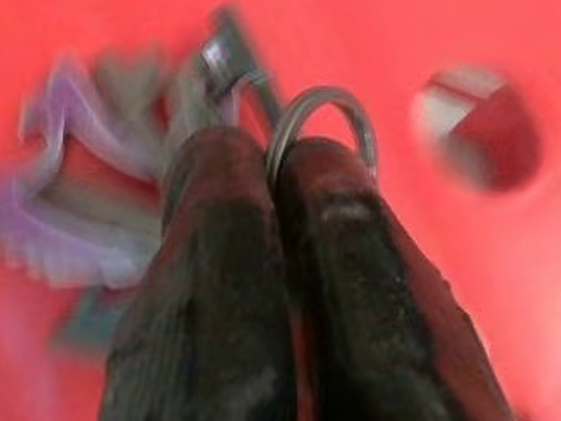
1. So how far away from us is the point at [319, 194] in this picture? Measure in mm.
about 72 mm
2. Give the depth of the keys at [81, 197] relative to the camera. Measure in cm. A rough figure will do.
about 14 cm
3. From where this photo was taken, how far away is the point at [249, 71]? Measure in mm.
about 145 mm
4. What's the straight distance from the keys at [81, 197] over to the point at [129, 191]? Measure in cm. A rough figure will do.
about 1 cm
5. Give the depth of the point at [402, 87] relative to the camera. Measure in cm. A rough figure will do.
about 15 cm
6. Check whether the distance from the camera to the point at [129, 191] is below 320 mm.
yes
